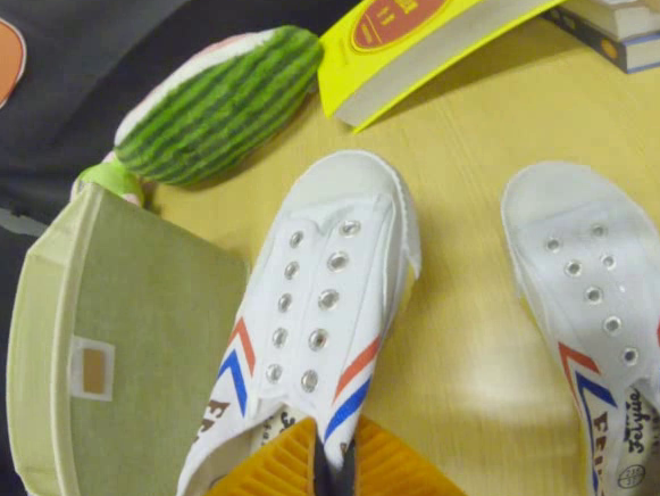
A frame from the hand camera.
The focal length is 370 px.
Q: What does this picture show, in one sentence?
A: It shows a robot gripper at a pair of white sneakers on a light wood-coloured surface, surrounded by a fabric bin, a striped plush and some books.
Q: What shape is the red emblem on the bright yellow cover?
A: Oval
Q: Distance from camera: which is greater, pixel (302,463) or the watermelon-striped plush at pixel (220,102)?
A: The watermelon-striped plush at pixel (220,102) sits farther back.
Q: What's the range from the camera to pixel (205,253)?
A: Maybe 29.4 cm.
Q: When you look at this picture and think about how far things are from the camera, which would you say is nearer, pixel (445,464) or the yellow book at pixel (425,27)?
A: Pixel (445,464), by the look of it.
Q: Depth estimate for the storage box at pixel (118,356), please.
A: Somewhere near 19.2 cm.
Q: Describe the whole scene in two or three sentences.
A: Two white canvas sneakers with red and blue stripes and no laces sit on a light wood-coloured surface, with orange gripper fingers at the bottom edge by one of them. A pale green fabric bin is on the left, and a plush with green watermelon stripes lies behind it. A bright yellow book is at the top, with more books in the upper right corner.
